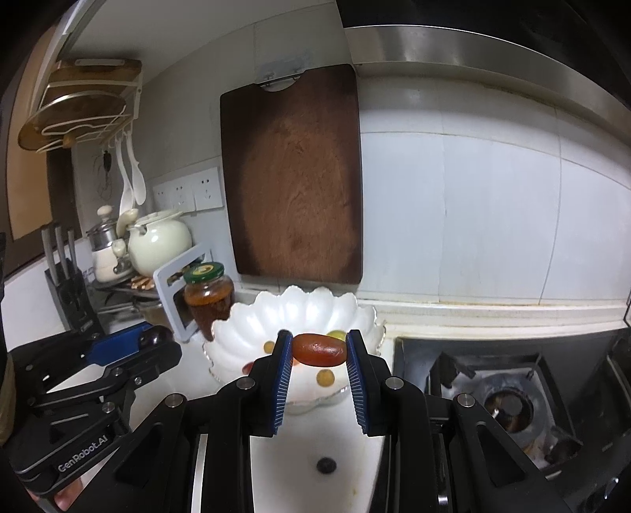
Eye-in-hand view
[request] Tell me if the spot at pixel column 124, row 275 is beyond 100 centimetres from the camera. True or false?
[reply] false
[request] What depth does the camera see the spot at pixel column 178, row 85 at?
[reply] The camera is separated from the spot at pixel column 178, row 85 by 39.0 centimetres.
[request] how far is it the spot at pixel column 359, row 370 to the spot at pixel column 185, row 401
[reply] Going straight from the spot at pixel column 359, row 370 to the spot at pixel column 185, row 401 covers 6.6 centimetres.
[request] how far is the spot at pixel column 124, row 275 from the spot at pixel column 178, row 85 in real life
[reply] The segment joining the spot at pixel column 178, row 85 and the spot at pixel column 124, row 275 has a length of 49.1 centimetres.
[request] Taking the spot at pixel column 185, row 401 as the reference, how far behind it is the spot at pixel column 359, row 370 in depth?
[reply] The camera's distance to the spot at pixel column 359, row 370 is greater than its distance to the spot at pixel column 185, row 401 by 2.3 centimetres.
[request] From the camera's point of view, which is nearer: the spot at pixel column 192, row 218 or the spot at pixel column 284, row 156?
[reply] Out of the spot at pixel column 192, row 218 and the spot at pixel column 284, row 156, closest to the camera is the spot at pixel column 284, row 156.
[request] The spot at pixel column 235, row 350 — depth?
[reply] The estimated depth of the spot at pixel column 235, row 350 from the camera is 39.2 centimetres.
